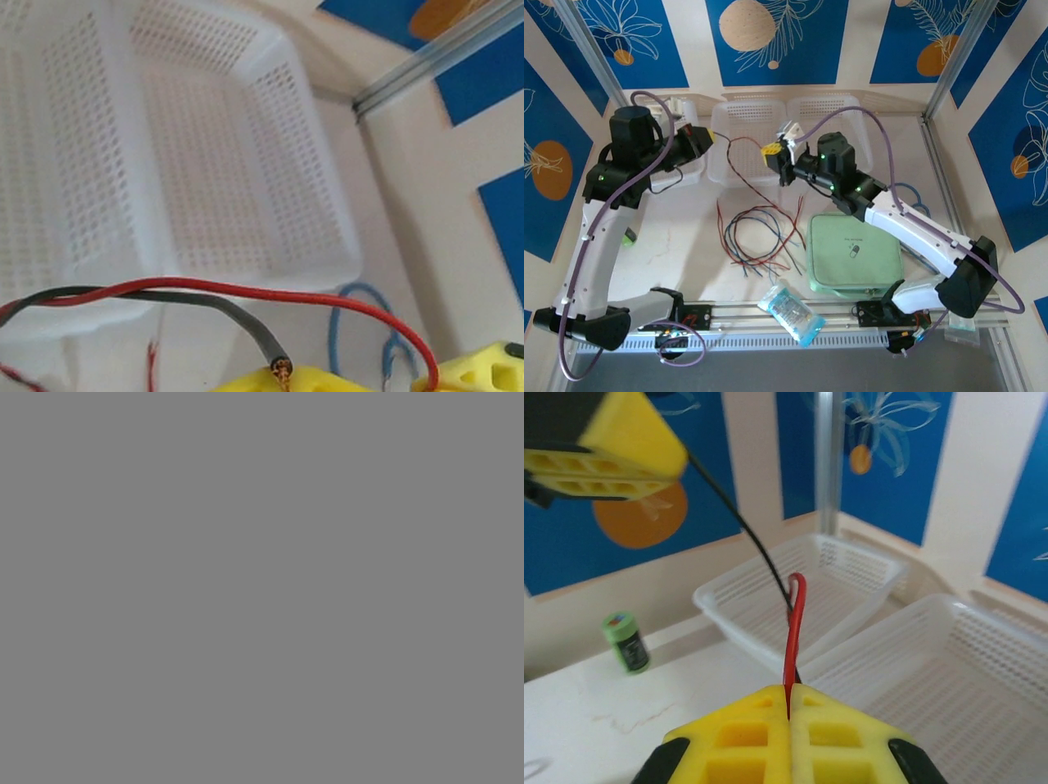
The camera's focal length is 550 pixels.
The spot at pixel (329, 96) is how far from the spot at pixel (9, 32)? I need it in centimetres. 53.6
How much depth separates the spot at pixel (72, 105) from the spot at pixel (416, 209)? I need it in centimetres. 41.8
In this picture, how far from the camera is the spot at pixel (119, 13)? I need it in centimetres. 53.2
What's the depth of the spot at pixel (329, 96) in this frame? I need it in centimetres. 93.5
